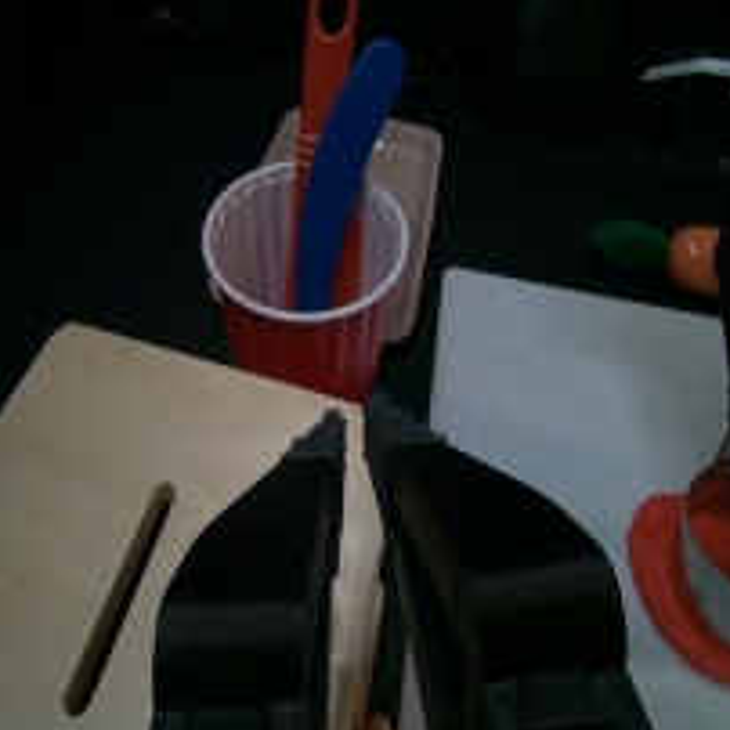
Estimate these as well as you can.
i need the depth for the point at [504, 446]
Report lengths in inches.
Roughly 12.9 inches from the viewpoint.
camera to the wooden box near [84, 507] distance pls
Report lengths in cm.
About 18.0 centimetres.
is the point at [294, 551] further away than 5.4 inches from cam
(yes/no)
no
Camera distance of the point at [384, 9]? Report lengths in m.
Looks like 0.618 metres.
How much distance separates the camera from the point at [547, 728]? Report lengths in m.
Its depth is about 0.069 metres.
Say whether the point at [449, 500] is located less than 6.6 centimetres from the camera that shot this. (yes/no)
no
